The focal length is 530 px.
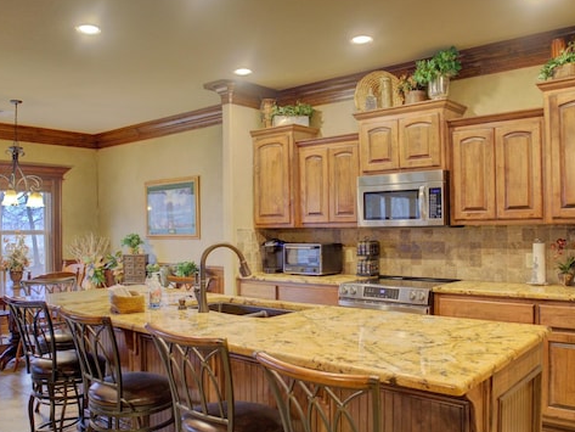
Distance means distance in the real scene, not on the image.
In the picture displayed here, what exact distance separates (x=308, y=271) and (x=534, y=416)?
2823 mm

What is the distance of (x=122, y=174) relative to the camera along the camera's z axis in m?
7.48

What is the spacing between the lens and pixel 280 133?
510cm

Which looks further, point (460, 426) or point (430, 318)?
point (430, 318)

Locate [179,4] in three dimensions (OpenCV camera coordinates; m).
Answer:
(-0.67, -1.30, 3.25)

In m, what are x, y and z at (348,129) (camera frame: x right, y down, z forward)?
(0.58, -0.82, 5.11)

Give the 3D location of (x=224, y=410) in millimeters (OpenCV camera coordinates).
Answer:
(-254, 781, 2091)

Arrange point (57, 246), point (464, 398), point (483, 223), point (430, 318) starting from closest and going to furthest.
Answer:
point (464, 398) < point (430, 318) < point (483, 223) < point (57, 246)

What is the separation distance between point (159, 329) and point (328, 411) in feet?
2.46

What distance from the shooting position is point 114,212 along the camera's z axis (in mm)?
7624

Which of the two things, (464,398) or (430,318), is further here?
(430,318)

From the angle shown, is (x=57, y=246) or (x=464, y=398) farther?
(x=57, y=246)

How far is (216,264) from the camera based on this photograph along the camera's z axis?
6.11 metres

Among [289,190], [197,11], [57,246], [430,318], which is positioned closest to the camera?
[430,318]

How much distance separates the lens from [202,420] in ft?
6.60

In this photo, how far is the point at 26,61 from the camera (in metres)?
4.23

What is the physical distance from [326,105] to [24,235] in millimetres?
4583

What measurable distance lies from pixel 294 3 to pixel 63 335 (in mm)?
2616

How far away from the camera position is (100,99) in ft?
18.3

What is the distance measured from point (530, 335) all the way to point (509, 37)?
2.69m

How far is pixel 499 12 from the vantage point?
3595 millimetres

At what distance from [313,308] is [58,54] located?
2.85 m

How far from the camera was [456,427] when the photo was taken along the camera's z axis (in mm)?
1819
